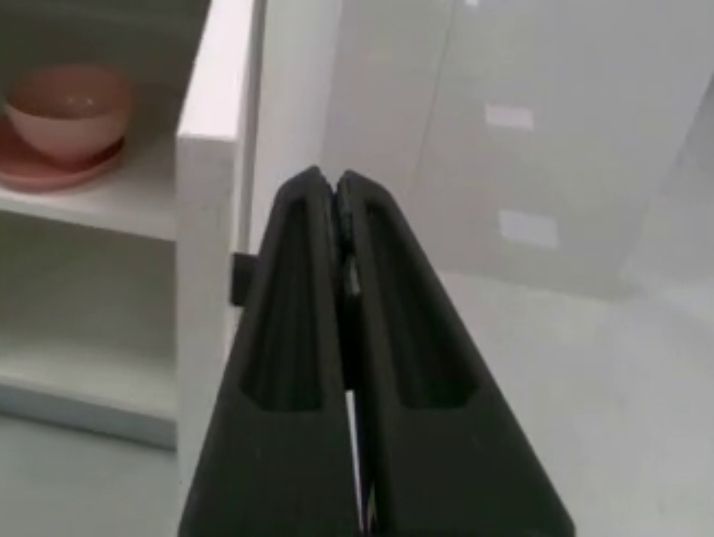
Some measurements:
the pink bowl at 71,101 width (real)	5.0 inches
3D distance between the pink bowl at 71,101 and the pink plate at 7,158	4.3 inches
